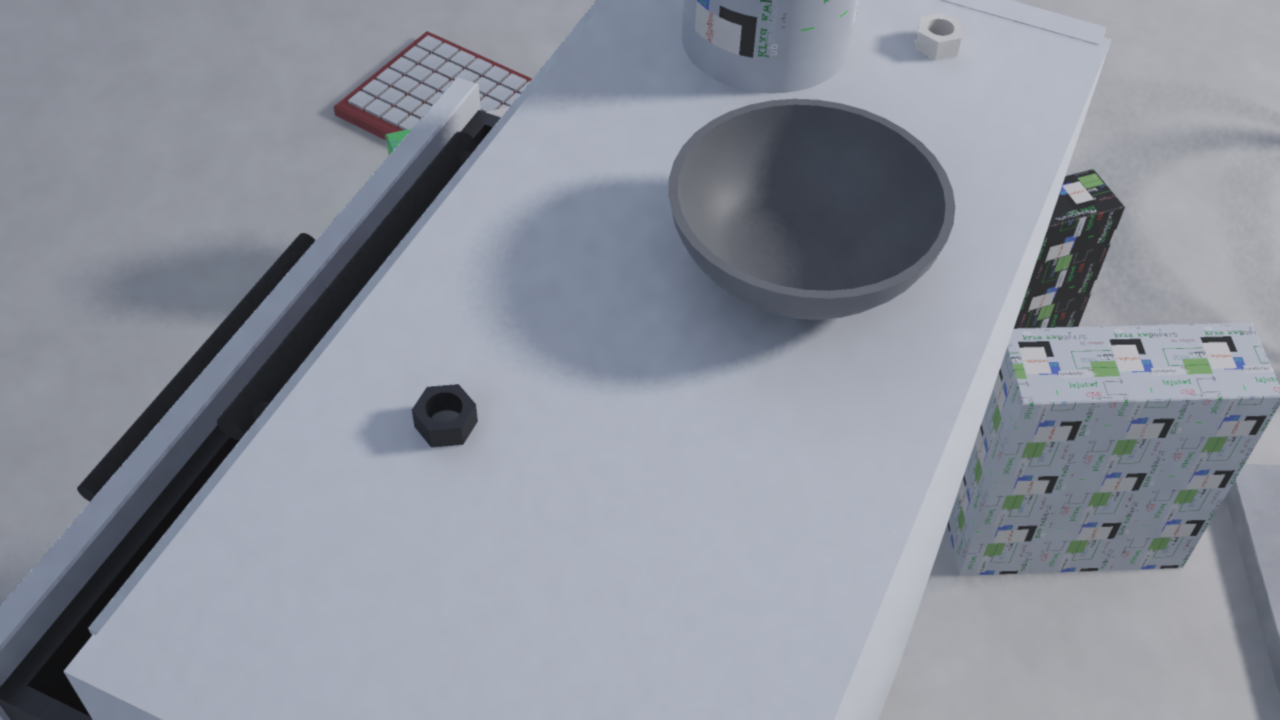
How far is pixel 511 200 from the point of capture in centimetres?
47.8

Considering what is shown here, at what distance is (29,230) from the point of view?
3.820ft

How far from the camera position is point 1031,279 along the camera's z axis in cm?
100.4

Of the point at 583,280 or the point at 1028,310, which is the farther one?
the point at 1028,310

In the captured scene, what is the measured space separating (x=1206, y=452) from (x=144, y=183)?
85.4 centimetres

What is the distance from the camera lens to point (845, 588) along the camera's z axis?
386 mm

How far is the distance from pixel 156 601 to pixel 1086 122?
1079mm

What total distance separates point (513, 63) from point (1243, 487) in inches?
28.32

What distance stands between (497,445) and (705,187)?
0.370ft

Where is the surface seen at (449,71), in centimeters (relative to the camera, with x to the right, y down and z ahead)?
(-17.0, -25.7, 127.8)

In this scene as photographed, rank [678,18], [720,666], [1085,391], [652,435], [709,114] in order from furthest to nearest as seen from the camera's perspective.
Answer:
[1085,391] → [678,18] → [709,114] → [652,435] → [720,666]

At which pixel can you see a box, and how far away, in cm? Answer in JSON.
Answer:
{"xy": [1110, 446], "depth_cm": 86.6}

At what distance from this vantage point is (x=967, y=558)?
0.957 metres

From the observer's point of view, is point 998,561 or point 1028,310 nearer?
point 998,561

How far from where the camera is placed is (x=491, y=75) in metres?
1.276

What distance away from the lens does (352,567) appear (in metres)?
0.386

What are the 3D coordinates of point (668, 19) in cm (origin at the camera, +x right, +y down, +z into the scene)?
(1.1, -12.9, 54.3)

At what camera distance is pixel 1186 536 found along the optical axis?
951 millimetres
